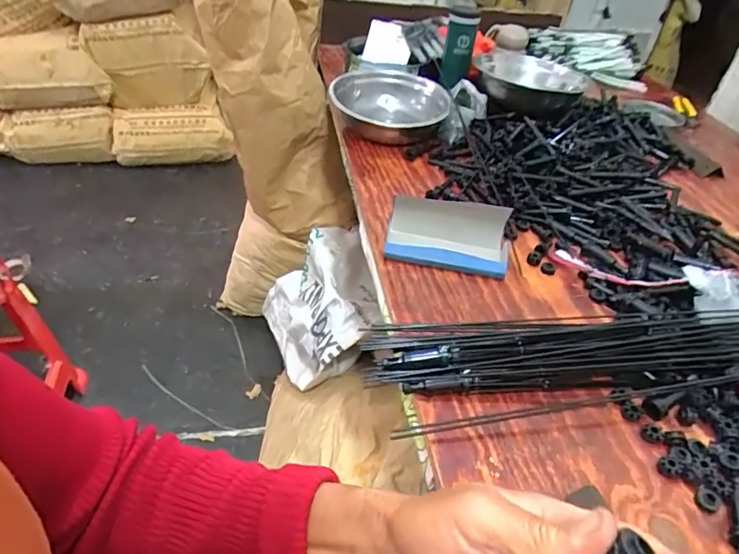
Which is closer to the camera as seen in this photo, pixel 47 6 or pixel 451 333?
pixel 451 333

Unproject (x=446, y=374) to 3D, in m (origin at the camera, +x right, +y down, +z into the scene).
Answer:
(0.077, 0.099, 0.518)

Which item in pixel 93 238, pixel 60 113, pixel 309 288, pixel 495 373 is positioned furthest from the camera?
pixel 60 113

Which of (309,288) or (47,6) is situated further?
(47,6)

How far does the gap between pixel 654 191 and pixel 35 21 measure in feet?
7.98

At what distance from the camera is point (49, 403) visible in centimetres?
30.4

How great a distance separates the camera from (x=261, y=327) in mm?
1664

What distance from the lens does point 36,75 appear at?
7.012 feet

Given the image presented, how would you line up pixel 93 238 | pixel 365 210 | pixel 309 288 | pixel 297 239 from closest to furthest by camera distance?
pixel 365 210 → pixel 309 288 → pixel 297 239 → pixel 93 238

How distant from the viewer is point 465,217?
707 millimetres

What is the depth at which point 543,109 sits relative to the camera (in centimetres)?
96.1

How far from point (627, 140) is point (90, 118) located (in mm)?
2288

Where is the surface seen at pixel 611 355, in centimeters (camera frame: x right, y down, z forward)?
(25.6, 8.3, 54.3)

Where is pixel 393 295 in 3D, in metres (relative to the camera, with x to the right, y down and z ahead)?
(0.030, 0.023, 0.647)

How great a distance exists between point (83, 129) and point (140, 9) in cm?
62.7

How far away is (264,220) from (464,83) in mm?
654

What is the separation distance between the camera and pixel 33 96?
7.215ft

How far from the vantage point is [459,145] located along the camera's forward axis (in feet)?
3.12

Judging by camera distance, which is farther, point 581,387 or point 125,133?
point 125,133

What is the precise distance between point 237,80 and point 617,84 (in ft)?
3.24

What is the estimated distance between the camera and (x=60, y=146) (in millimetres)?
2333

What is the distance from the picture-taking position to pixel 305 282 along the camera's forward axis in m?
1.15

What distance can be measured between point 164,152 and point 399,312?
2.17 meters
